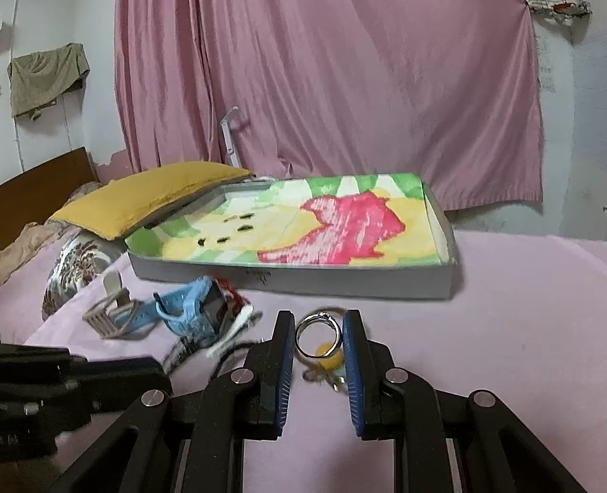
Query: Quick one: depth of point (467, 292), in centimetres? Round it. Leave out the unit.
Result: 23
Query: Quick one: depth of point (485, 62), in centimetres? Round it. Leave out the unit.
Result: 87
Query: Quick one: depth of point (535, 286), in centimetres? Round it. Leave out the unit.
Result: 21
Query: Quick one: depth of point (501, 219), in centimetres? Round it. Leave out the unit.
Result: 121
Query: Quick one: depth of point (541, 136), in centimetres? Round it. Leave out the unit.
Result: 93
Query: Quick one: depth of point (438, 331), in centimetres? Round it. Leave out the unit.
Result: 20
